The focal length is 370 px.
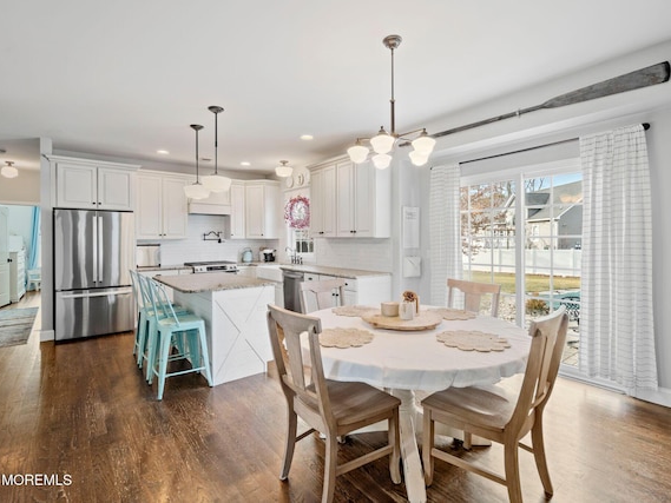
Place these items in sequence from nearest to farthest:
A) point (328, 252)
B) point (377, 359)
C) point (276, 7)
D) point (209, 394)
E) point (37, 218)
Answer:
point (377, 359) → point (276, 7) → point (209, 394) → point (328, 252) → point (37, 218)

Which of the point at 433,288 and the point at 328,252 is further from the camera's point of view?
the point at 328,252

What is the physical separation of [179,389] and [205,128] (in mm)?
2833

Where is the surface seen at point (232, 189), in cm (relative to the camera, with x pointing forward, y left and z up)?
(651, 180, 109)

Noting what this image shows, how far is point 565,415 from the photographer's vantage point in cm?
269

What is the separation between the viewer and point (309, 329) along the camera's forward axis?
1.58 m

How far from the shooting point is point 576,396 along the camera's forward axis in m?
3.01

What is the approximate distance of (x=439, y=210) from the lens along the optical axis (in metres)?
4.28

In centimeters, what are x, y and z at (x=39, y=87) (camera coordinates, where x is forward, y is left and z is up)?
(312, 250, 138)

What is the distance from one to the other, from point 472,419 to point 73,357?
13.9 feet

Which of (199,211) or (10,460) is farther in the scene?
(199,211)

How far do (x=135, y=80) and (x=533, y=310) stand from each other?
414cm

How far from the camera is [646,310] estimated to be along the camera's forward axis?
9.27 ft

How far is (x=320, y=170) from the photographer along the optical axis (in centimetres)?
524

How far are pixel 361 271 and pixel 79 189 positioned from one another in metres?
3.85

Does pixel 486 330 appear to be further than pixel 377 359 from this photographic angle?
Yes

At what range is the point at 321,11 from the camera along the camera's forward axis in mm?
2119

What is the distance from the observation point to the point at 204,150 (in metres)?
5.27

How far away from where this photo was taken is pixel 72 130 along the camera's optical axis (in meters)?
4.33

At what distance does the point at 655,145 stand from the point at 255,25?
9.85 feet

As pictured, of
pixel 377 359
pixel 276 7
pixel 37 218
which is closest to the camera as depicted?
pixel 377 359

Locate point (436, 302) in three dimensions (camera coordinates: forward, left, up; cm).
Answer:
(430, -116, -58)

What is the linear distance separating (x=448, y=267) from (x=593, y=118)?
6.27 feet
